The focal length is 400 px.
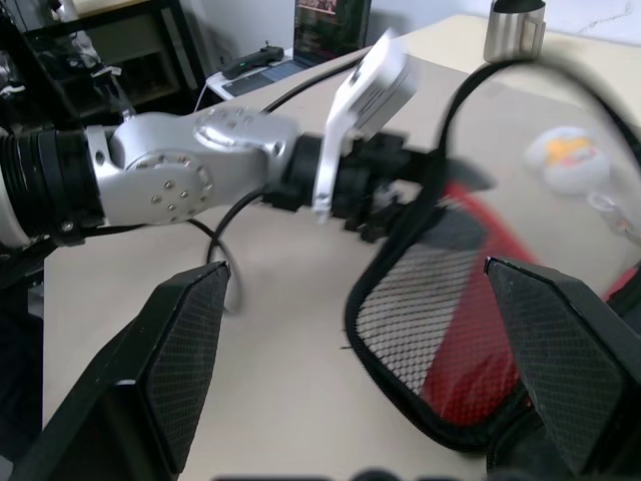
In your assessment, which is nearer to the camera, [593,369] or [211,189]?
[593,369]

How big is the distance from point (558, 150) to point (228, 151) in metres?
0.28

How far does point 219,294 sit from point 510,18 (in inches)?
23.91

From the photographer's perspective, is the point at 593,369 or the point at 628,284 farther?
the point at 628,284

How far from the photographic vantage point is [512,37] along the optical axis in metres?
0.54

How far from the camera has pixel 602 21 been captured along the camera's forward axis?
1.891ft

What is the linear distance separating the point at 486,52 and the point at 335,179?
1.599 feet

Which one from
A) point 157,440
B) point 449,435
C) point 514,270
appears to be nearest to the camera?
point 157,440

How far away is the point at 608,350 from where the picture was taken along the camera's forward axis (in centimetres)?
6.2

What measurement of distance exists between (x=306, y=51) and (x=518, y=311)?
1112 mm

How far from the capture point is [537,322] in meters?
0.08

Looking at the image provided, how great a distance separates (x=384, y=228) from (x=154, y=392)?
21.1 cm

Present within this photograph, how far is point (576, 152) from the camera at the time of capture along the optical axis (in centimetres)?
32.6

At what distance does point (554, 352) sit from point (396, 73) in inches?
6.72

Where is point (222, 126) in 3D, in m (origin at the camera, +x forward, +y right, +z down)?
(0.233, -0.054, -0.067)

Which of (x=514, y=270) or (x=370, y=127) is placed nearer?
(x=514, y=270)

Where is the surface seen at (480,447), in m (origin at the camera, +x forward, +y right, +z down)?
(0.207, 0.088, 0.110)

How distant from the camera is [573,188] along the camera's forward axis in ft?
1.09

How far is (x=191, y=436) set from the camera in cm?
7.7

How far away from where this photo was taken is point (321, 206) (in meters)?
0.25

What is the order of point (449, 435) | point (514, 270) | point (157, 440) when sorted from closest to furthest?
point (157, 440) < point (514, 270) < point (449, 435)

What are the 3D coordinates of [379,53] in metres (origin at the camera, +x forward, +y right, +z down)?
(0.211, 0.035, -0.100)

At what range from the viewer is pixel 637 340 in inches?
2.50
